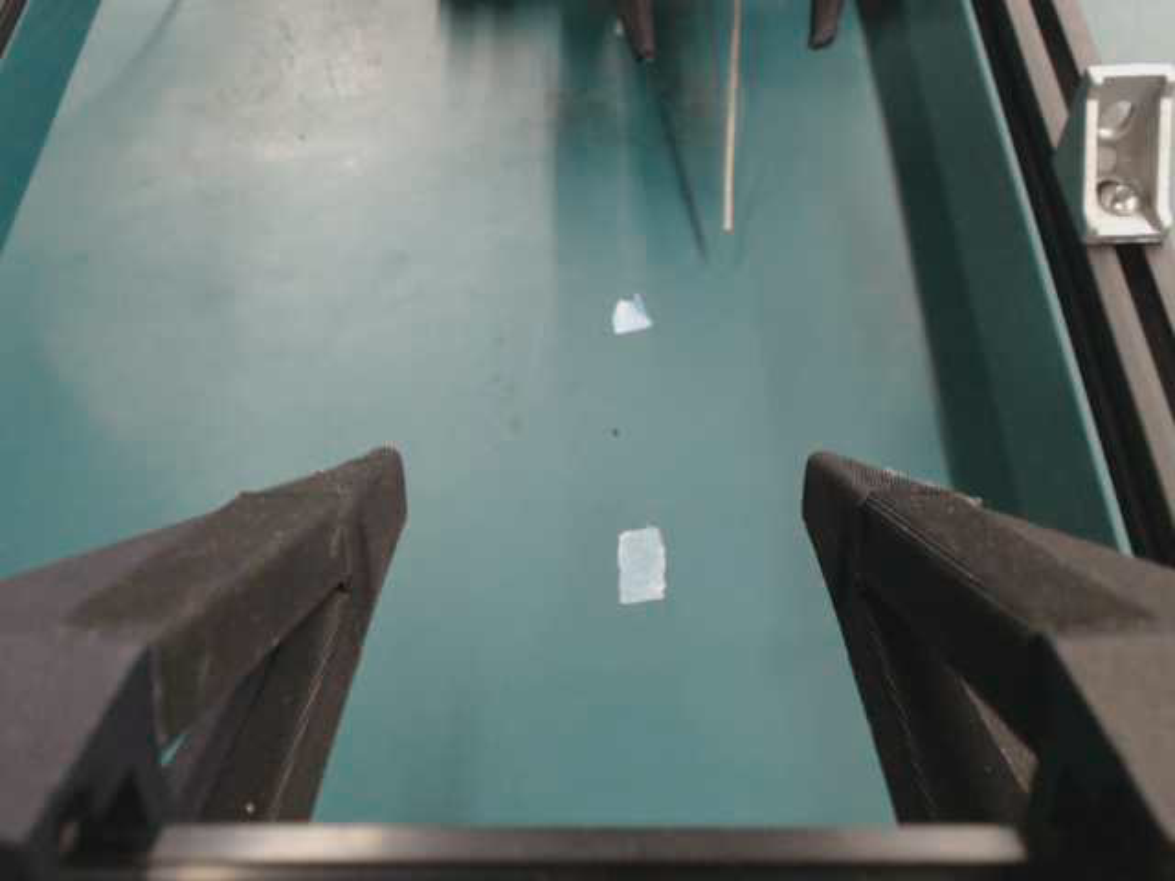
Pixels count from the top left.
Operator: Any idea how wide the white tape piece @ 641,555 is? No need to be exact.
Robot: 0.01 meters
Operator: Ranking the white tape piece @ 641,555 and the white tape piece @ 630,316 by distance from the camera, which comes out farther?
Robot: the white tape piece @ 630,316
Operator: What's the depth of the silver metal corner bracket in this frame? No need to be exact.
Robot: 0.26 meters
